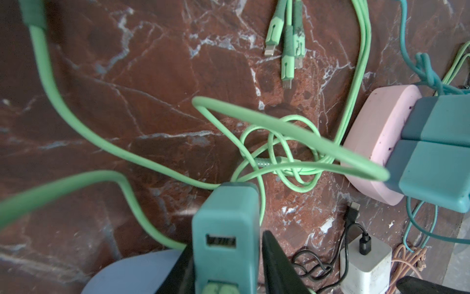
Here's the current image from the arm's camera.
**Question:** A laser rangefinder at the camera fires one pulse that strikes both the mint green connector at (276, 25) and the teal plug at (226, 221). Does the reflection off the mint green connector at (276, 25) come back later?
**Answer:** Yes.

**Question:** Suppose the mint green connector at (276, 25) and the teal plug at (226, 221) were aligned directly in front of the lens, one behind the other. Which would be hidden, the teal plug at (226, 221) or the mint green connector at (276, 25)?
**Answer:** The mint green connector.

